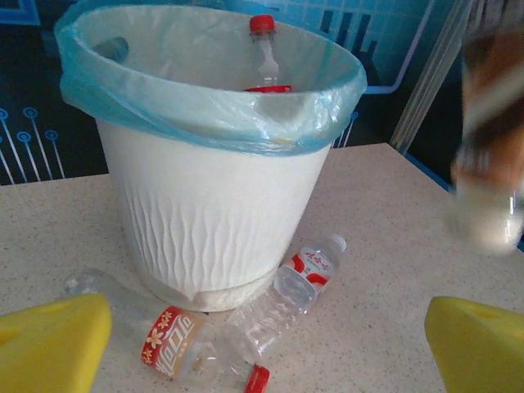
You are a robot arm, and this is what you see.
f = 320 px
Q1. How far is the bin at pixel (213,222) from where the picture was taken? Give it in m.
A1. 0.286 meters

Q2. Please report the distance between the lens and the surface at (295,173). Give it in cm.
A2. 26.9 centimeters

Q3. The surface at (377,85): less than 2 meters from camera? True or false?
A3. true

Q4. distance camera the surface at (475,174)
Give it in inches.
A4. 5.5 inches

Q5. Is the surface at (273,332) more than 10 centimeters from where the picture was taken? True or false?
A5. true

